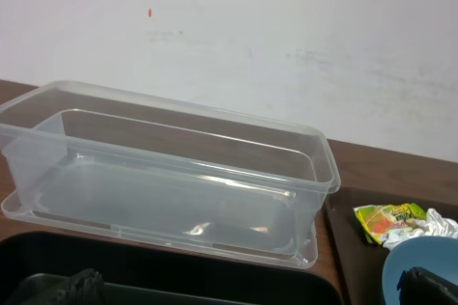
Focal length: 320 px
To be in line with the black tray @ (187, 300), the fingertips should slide 5.4 centimeters to the left.
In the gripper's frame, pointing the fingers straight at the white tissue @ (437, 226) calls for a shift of 22.6 centimeters to the right and 15.2 centimeters down.
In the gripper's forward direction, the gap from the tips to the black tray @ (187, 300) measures 12.0 centimeters.
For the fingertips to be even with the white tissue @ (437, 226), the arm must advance 24.4 centimeters.
